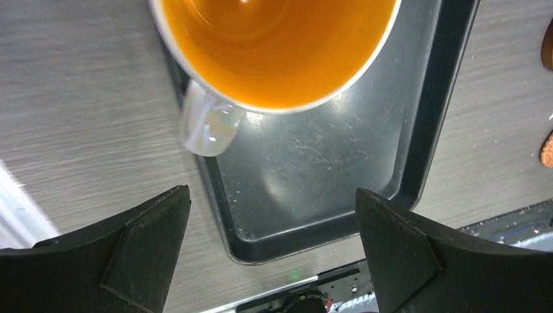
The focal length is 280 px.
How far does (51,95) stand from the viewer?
7.70 inches

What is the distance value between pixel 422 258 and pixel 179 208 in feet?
0.338

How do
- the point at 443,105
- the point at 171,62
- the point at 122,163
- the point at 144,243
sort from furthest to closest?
1. the point at 443,105
2. the point at 122,163
3. the point at 171,62
4. the point at 144,243

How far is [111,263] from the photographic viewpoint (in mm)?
79

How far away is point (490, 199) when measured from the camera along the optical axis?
0.444m

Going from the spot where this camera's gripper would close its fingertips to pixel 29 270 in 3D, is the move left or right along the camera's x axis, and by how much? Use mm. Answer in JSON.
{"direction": "left", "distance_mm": 45}

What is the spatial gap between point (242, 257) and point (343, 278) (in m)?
0.199

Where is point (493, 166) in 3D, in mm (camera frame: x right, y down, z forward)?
(307, 12, 394)

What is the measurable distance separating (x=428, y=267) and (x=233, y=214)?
0.245m

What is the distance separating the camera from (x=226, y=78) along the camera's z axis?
11.1cm

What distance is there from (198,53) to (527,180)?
1.804 feet

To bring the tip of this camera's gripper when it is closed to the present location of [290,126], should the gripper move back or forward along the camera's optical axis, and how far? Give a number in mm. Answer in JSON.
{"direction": "forward", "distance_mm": 114}

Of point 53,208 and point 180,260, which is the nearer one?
point 53,208

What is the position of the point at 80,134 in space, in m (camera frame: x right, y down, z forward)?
(-0.151, -0.019, 0.216)

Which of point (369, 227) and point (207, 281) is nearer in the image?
point (369, 227)

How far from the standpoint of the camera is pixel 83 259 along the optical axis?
6.8 cm

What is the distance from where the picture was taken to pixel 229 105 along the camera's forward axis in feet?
0.385

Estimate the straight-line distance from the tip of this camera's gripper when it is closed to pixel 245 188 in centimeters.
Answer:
14.5

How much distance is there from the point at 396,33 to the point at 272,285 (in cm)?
35.3

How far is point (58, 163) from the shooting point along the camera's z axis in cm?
22.4

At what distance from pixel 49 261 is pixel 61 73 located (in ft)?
0.600

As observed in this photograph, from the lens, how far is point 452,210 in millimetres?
431

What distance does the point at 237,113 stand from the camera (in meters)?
0.122

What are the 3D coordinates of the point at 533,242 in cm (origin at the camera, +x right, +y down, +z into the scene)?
(53.4, 17.5, 57.9)

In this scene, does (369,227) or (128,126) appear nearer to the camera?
(369,227)

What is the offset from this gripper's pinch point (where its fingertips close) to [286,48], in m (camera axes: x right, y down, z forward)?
(0.009, -0.082, 0.015)

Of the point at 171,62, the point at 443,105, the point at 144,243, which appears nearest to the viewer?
the point at 144,243
